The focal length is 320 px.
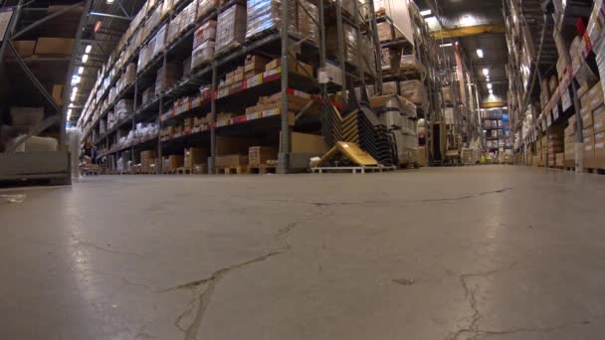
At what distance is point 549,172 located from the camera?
14.2 feet

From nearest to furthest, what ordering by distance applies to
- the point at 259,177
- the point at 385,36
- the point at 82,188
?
the point at 82,188
the point at 259,177
the point at 385,36

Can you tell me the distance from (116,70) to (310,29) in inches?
399

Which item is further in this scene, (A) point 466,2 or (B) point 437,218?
(A) point 466,2

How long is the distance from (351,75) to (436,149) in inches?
245

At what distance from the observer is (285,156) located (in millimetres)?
5133

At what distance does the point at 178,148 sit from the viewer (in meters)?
10.9

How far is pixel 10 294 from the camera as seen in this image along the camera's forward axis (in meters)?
0.52

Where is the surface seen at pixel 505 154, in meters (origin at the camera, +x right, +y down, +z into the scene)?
(14.65, -1.11, 23.23)

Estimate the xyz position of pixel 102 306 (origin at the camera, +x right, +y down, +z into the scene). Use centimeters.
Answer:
(-29, 20, 47)

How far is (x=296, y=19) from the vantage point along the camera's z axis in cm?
552

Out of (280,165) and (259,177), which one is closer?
(259,177)

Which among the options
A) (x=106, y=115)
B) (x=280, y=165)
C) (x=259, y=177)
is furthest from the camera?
(x=106, y=115)

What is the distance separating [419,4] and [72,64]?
54.2ft

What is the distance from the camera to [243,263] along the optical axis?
0.64 meters

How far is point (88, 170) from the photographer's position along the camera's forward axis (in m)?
11.5

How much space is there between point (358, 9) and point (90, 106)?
18.4 metres

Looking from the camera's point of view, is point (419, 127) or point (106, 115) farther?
point (106, 115)

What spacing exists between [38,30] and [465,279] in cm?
411

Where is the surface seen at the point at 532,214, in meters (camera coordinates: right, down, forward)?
(0.79, 0.15, 1.11)

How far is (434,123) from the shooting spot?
11.3m

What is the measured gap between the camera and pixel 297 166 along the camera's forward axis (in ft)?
17.4

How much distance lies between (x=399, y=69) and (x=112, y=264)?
9362mm
